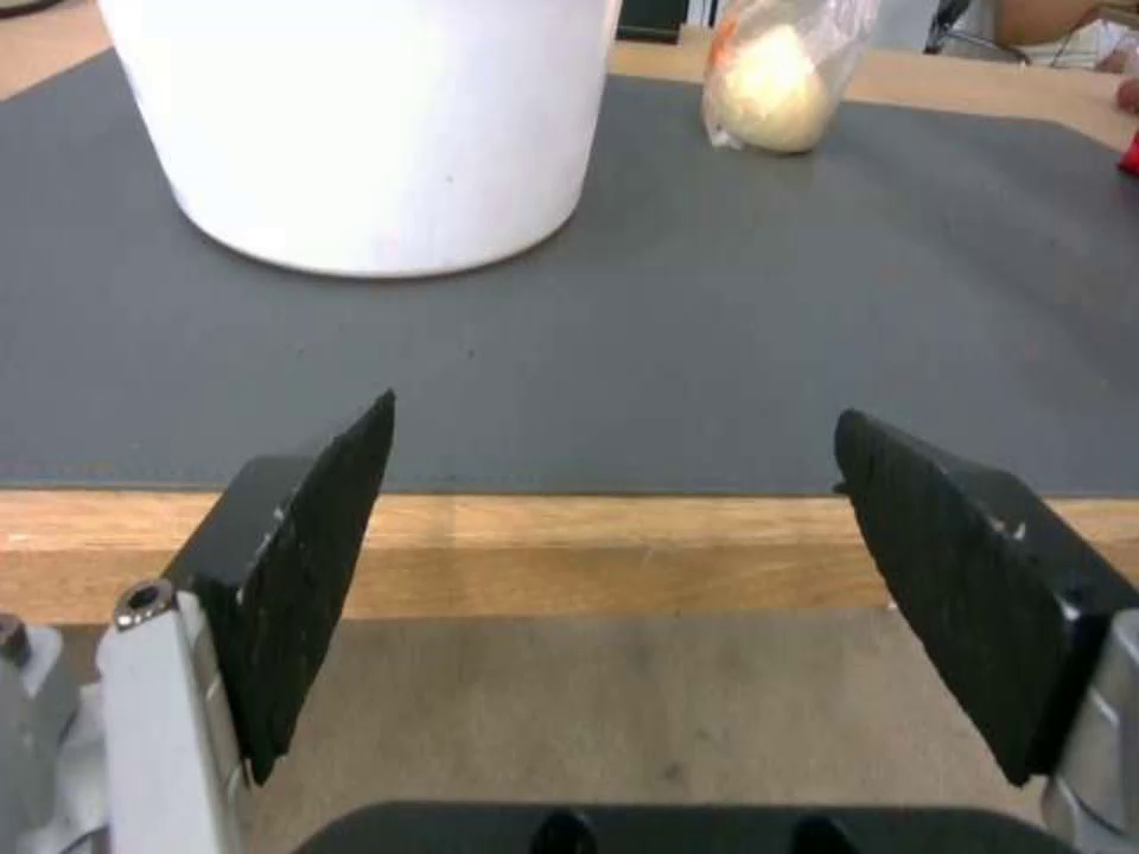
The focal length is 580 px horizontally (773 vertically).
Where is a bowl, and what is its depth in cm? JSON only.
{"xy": [357, 120], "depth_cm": 18.2}
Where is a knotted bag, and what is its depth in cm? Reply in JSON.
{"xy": [770, 88], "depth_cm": 35.8}
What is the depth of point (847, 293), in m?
0.26
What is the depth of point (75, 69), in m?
0.35
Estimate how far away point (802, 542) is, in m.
0.16
